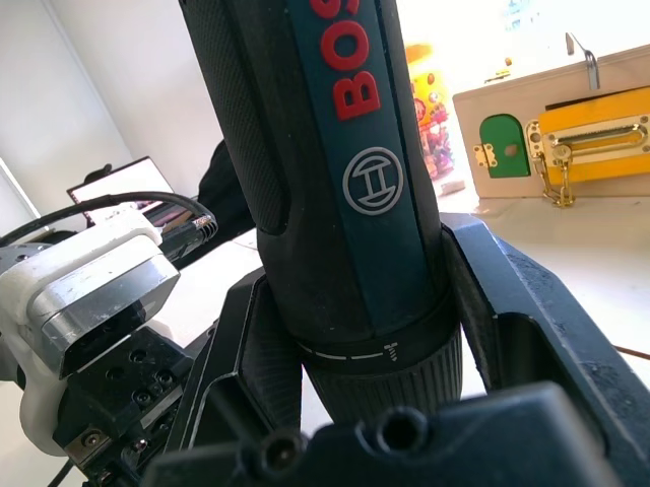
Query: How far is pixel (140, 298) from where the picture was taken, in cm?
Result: 12
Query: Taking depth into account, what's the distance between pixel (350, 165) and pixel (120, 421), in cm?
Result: 13
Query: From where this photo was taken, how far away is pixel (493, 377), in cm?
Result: 6
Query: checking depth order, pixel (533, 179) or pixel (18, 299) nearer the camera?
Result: pixel (18, 299)
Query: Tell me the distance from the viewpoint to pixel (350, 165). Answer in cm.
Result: 6
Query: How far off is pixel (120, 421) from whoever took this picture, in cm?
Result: 14
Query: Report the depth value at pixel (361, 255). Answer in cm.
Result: 7
